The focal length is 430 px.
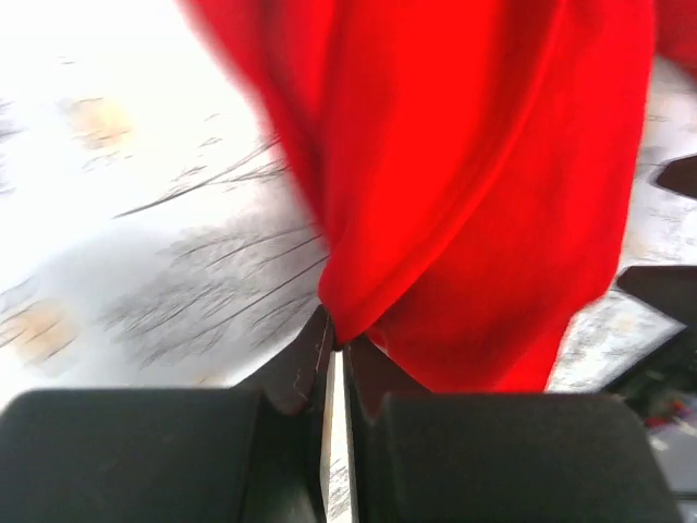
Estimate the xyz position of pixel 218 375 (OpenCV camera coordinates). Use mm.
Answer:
(-44, 40, 154)

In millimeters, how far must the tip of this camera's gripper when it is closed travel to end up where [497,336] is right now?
80

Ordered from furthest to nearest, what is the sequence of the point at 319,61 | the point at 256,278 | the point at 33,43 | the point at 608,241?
the point at 608,241 → the point at 256,278 → the point at 319,61 → the point at 33,43

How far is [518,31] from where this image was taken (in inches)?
5.61

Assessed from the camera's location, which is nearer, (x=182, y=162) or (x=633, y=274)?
(x=182, y=162)

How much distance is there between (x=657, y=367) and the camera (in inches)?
12.01

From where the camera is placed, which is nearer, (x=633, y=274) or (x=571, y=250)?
(x=633, y=274)

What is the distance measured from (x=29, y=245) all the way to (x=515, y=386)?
0.202 m

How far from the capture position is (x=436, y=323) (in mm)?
171

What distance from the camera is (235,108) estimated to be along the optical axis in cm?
11.9

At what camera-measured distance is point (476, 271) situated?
17.2cm

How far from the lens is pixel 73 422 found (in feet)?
0.105

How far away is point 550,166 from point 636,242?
0.096 metres

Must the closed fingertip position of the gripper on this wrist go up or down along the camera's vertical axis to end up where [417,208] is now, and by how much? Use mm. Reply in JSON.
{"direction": "up", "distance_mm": 37}

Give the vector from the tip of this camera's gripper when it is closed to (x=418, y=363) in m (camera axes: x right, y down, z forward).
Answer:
(0.033, 0.021, 0.022)

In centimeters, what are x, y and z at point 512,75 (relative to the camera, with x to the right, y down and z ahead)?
(6.0, -6.6, 14.7)

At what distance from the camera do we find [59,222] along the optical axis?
11.3cm

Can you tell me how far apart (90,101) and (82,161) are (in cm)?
1.5

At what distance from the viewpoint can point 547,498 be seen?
0.095 feet

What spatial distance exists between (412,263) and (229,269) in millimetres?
62

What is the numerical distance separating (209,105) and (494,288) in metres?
0.130

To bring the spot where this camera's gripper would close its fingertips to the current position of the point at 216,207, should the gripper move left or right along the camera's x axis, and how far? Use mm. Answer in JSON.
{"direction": "left", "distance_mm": 36}

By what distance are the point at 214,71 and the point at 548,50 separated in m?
0.115

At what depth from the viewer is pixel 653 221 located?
227mm

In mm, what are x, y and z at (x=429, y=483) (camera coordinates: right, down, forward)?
(7, 17, 34)

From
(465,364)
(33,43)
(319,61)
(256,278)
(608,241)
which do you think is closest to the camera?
(33,43)

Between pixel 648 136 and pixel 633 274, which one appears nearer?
pixel 633 274
